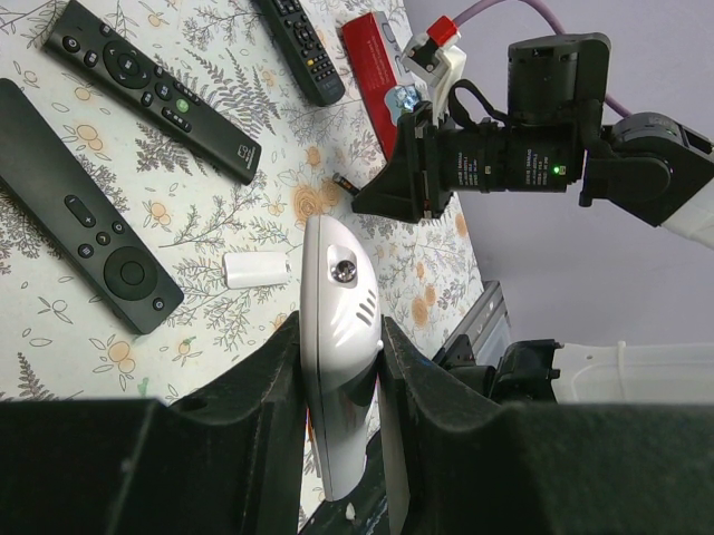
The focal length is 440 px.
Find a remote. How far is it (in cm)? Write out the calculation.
Pixel: (42, 177)
Endpoints: (43, 230), (97, 187)
Size in the image = √((97 - 43)² + (230 - 187)²) = 69 px
True size ≈ 3.7 cm
Distance = focal length × true size / size in the image = 440 × 3.7 / 69 = 23.6 cm
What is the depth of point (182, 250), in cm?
30.0
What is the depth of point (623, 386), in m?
0.43
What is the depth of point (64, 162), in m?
0.23
